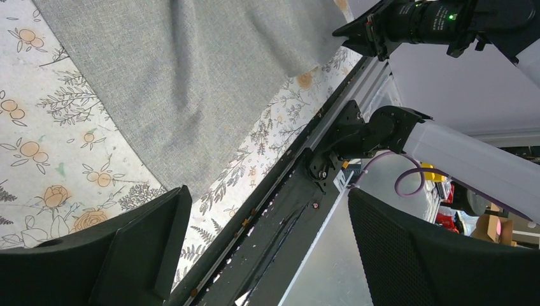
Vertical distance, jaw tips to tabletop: 189 mm
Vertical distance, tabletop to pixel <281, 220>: 0 mm
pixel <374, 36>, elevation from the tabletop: 101 mm
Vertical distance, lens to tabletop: 301 mm
